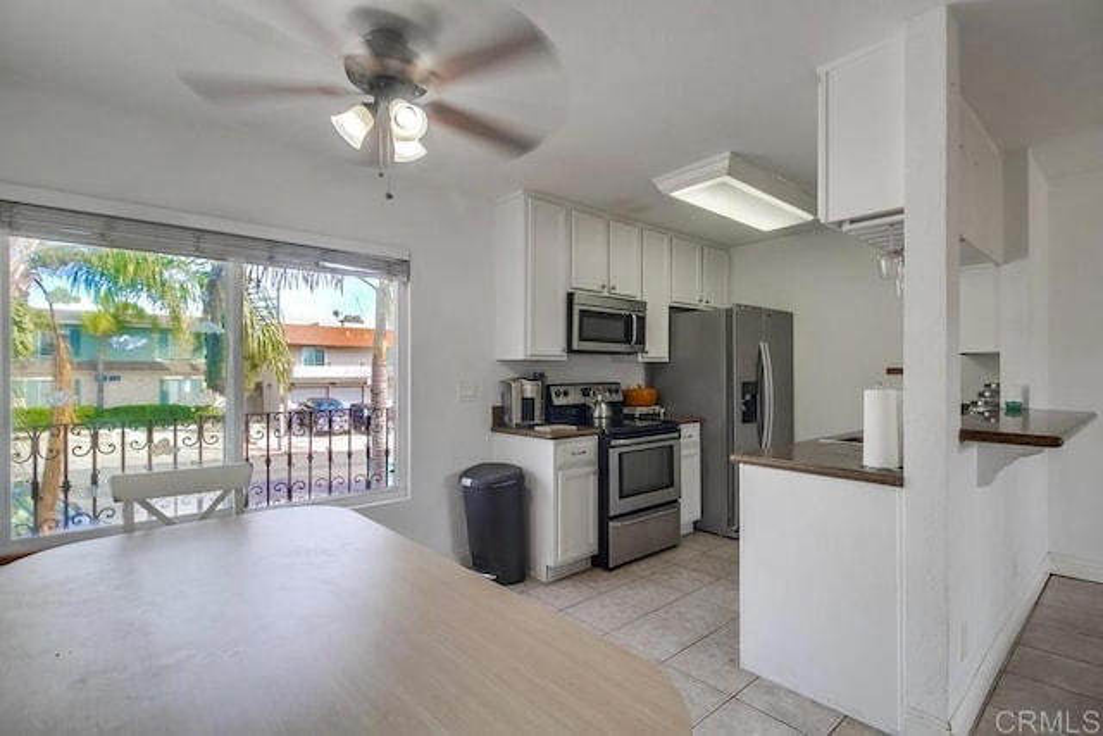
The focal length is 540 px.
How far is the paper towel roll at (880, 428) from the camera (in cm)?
193.9
